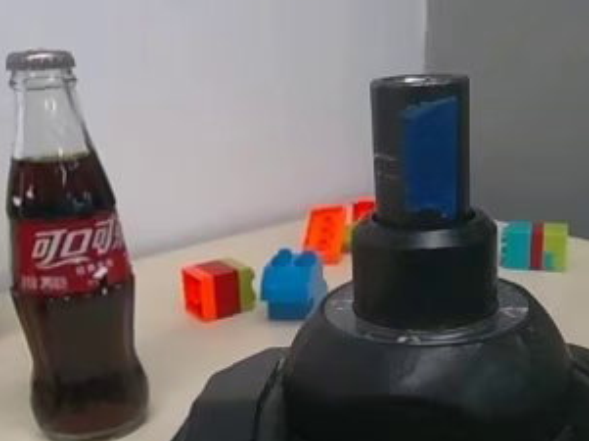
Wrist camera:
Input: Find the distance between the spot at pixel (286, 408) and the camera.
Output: around 8.8 cm
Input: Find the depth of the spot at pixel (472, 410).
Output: around 7.5 cm
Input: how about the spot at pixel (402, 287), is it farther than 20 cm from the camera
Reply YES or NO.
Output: NO
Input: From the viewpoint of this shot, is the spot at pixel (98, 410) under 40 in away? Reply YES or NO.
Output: YES
